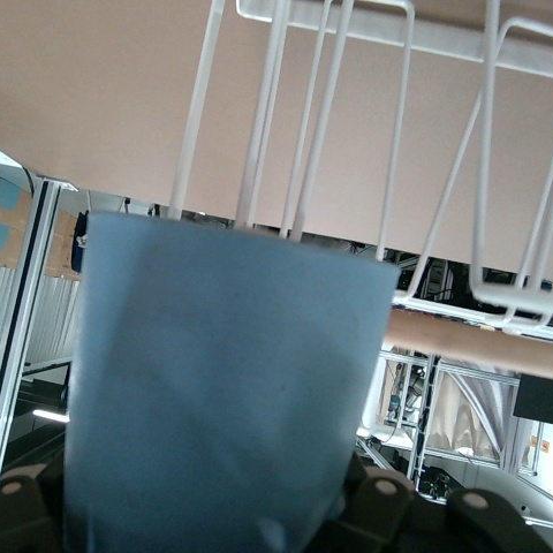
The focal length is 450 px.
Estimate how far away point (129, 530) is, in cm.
10.1
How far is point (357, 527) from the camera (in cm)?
8.9
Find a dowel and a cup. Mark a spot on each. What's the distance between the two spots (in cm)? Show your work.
Dowel: pixel (491, 345), depth ≈ 16.6 cm
Cup: pixel (214, 393), depth ≈ 9.7 cm
Gap across the image ≈ 9.9 cm
Depth gap = 16.6 - 9.7 = 6.9 cm
Distance = √(gap across the image² + depth gap²) = √(9.9² + 6.9²) = 12.1 cm
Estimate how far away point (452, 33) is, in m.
0.245
